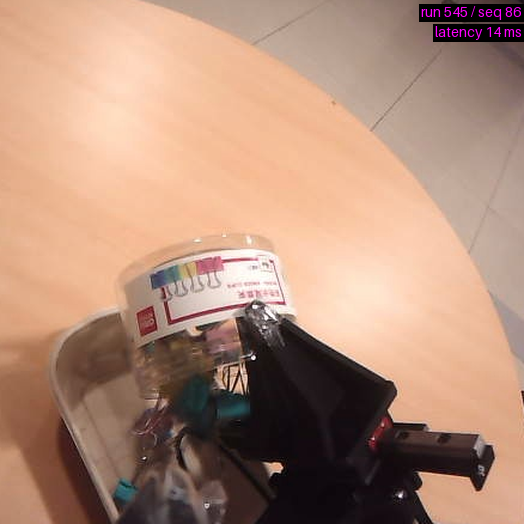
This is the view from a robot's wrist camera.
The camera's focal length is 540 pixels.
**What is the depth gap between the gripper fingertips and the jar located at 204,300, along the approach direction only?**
~0.172 m.

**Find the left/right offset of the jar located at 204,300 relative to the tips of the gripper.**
Right: 0.004 m.

